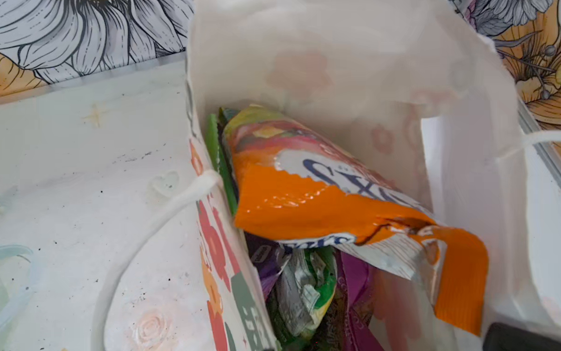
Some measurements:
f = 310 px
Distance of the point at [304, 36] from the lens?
Approximately 159 millimetres.
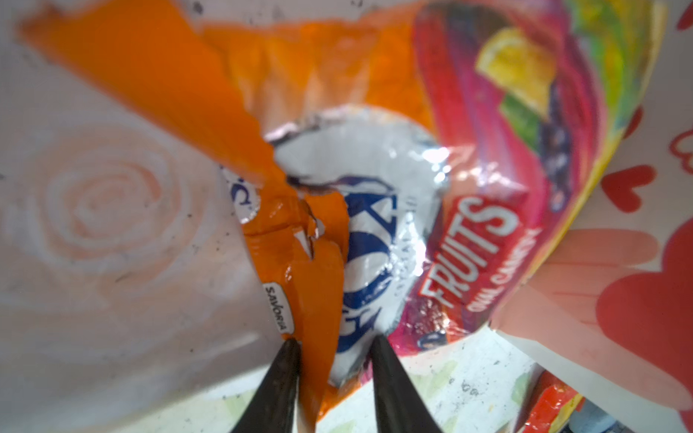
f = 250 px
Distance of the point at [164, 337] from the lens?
Approximately 74 millimetres.
